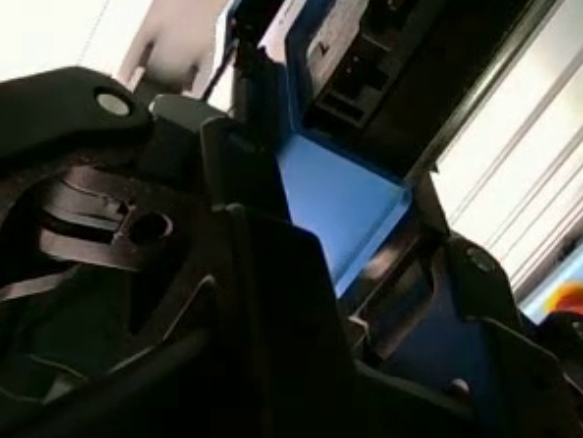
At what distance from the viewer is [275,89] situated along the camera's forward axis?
0.465ft

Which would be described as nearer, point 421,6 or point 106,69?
point 421,6

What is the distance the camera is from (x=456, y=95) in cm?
12.6

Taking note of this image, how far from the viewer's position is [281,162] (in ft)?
0.417

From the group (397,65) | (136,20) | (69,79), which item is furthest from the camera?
(136,20)

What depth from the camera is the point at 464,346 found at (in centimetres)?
10.5

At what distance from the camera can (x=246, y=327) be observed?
81mm

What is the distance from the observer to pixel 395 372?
0.119 metres

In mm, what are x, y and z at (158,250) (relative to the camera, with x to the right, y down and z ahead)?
(-19, 4, 112)

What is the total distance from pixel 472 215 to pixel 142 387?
545mm

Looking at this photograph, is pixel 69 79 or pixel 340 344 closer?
pixel 340 344

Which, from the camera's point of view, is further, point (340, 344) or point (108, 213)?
point (108, 213)

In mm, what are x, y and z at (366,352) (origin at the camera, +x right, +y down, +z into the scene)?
(12, 21, 127)

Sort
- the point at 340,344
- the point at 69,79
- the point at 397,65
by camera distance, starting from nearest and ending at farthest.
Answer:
the point at 340,344 → the point at 69,79 → the point at 397,65

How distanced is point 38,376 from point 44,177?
5.802 ft

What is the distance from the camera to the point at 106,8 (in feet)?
1.663

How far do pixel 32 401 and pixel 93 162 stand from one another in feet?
5.950

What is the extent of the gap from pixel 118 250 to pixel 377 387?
0.140ft

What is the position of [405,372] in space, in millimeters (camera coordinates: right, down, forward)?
(17, 23, 117)

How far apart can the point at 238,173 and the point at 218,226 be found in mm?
15

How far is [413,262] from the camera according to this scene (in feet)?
0.429

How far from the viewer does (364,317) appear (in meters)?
0.135
